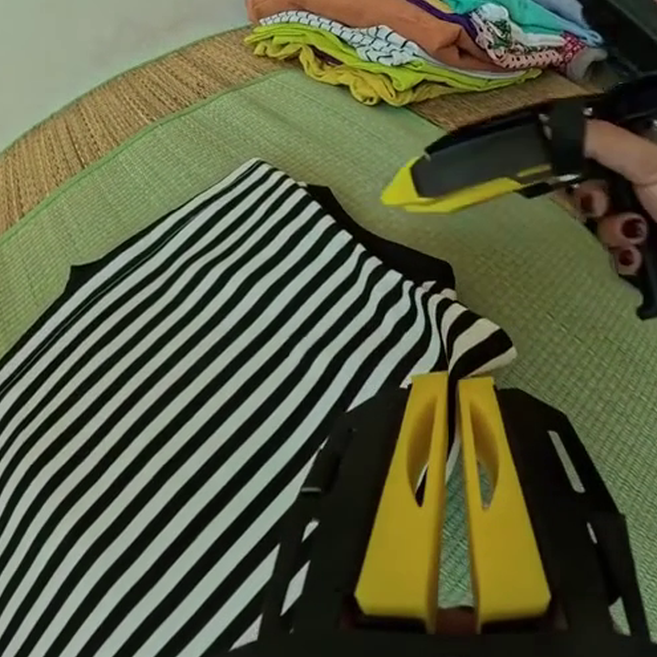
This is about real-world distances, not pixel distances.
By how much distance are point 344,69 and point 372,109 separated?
59 mm

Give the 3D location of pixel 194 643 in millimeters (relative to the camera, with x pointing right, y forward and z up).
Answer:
(-75, 133, -135)

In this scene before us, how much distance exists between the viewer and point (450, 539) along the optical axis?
15.9 centimetres

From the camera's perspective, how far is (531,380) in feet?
0.637

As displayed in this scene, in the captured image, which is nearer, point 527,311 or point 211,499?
point 211,499

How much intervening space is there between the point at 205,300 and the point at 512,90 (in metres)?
0.469

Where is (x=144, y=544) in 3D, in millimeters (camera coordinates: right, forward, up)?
(-99, 159, -97)

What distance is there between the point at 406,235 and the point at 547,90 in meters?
0.409

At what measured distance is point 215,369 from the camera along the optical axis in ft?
0.680

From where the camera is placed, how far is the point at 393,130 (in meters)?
0.339

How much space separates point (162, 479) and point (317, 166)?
25.3 centimetres

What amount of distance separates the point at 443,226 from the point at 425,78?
213mm

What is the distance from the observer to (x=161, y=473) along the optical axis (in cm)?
17.8

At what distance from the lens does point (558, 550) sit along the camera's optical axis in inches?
2.10

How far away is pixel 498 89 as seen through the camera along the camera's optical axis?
41.4 cm

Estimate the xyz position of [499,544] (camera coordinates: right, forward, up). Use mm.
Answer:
(31, 59, -42)

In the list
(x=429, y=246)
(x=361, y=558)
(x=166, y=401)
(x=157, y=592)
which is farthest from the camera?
(x=429, y=246)

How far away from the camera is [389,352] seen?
0.200 m

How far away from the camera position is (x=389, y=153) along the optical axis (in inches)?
12.50

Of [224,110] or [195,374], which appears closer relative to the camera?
[195,374]

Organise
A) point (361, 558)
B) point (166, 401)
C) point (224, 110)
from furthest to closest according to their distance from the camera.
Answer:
point (224, 110), point (166, 401), point (361, 558)

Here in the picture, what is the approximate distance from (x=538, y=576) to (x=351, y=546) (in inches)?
1.49

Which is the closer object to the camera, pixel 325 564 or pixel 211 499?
pixel 325 564
